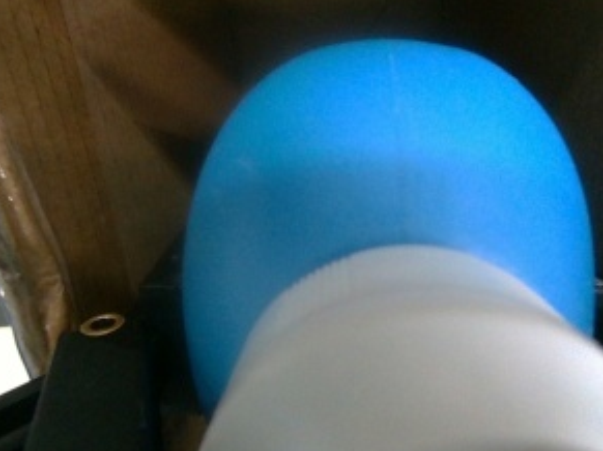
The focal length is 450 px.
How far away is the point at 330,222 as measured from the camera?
71 millimetres

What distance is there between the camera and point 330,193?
0.231 feet

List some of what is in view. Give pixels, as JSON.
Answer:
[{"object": "white cap", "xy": [423, 354]}]

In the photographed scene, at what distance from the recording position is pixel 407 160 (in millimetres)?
70

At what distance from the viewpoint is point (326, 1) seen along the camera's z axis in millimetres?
192

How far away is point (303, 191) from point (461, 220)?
2.5 cm

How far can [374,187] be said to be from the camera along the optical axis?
70 millimetres

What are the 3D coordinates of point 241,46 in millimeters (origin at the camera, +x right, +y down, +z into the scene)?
(-26, -79, 199)

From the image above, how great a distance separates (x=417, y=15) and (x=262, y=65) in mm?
71

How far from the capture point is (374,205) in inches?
2.74

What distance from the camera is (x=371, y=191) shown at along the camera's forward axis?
70 mm

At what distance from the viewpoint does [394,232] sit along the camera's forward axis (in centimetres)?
7.0

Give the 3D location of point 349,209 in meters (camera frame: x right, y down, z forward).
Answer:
(0.007, -0.002, 0.070)
